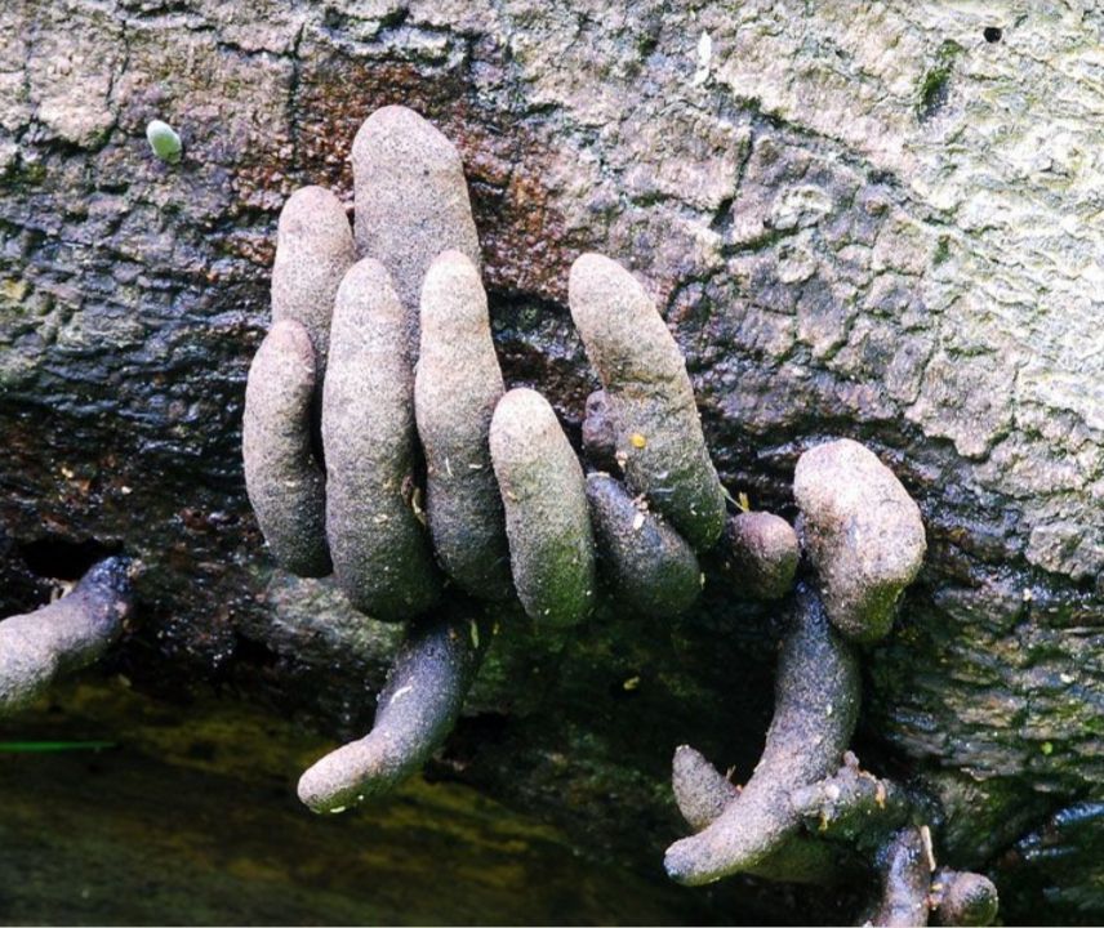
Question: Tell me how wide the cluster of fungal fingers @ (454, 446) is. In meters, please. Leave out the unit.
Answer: 0.067

